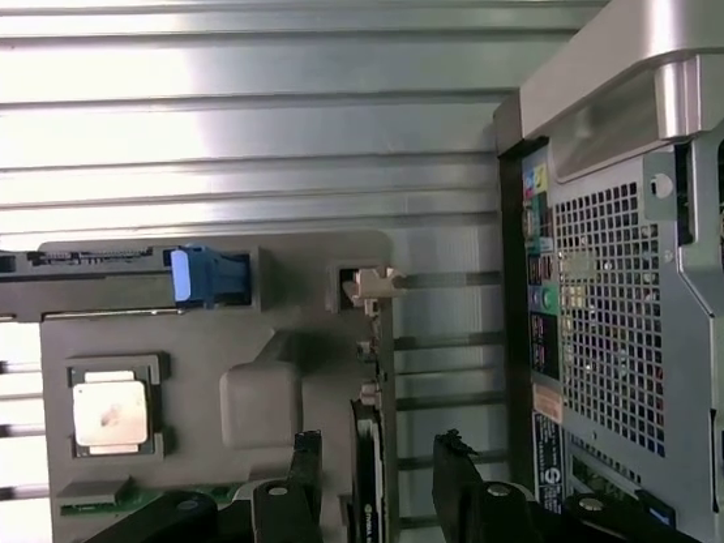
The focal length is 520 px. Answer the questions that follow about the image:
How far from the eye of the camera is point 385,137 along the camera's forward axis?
1.091 feet

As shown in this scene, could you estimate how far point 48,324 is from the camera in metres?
0.309

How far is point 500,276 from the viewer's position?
0.338m

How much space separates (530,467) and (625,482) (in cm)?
10.1

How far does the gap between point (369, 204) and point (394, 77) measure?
0.270ft

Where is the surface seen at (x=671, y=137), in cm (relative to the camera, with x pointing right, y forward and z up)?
(10.9, 18.3, 4.7)

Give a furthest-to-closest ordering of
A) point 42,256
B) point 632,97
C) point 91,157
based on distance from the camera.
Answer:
point 91,157
point 632,97
point 42,256

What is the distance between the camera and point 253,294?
11.13 inches

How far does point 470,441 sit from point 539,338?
0.279ft

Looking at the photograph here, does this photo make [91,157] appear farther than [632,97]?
Yes

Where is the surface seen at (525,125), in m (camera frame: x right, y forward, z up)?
(0.088, 0.280, 0.078)

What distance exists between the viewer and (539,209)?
300 mm

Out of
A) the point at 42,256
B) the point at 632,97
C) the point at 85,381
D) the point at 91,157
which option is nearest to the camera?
the point at 42,256

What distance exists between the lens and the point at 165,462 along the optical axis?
12.41 inches

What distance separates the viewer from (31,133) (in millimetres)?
319

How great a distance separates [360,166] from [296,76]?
69mm

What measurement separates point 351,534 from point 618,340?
6.60 inches

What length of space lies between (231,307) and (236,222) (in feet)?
0.230

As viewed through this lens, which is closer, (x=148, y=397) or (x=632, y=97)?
(x=632, y=97)

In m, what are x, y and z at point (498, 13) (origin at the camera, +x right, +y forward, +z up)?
(0.088, 0.337, 0.166)

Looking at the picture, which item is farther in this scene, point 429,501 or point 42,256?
point 429,501

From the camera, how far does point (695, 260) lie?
0.187 m

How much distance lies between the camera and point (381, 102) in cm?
33.2
